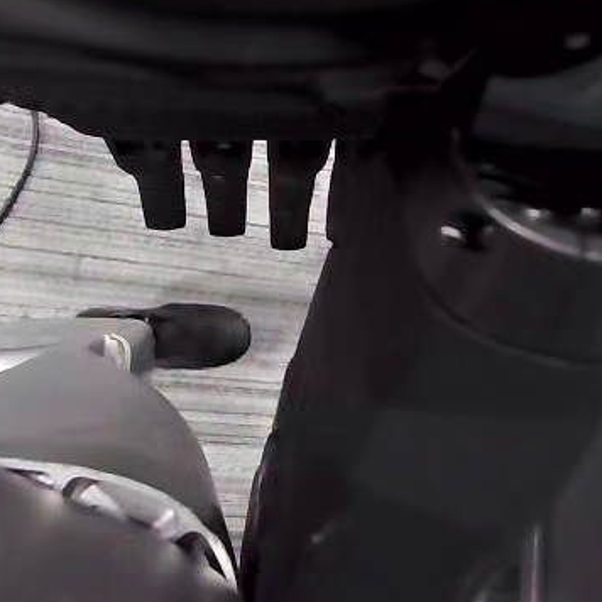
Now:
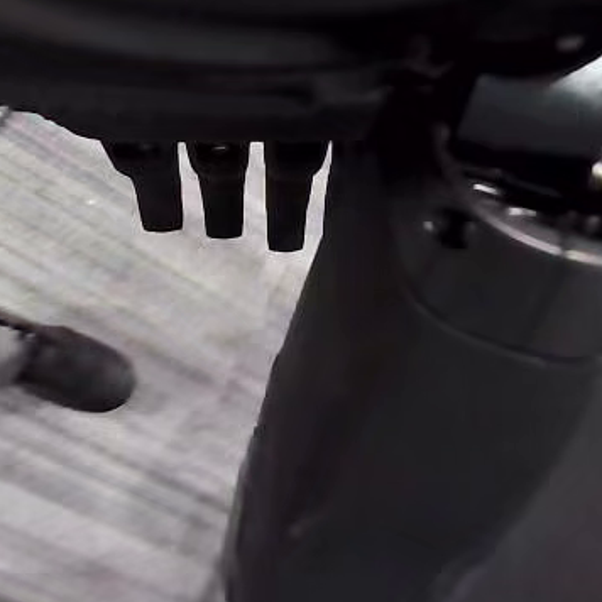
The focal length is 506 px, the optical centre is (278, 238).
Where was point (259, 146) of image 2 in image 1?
on the gripper
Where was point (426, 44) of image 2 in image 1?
on the gripper
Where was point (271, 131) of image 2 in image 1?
on the gripper
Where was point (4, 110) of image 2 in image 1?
moved
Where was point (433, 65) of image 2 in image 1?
on the gripper
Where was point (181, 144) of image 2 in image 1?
on the gripper
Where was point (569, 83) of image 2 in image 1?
on the gripper
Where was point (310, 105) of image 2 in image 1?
on the gripper
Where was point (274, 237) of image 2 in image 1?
on the gripper
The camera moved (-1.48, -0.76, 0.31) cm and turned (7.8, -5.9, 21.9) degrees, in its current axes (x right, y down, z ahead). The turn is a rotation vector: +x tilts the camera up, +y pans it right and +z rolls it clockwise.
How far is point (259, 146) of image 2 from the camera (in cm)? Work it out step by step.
In image 1: it moves with the camera, so can't triangulate
Depth by eye ≈ 11.5 cm
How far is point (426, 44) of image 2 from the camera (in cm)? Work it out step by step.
In image 1: it moves with the camera, so can't triangulate
Depth by eye ≈ 5.3 cm
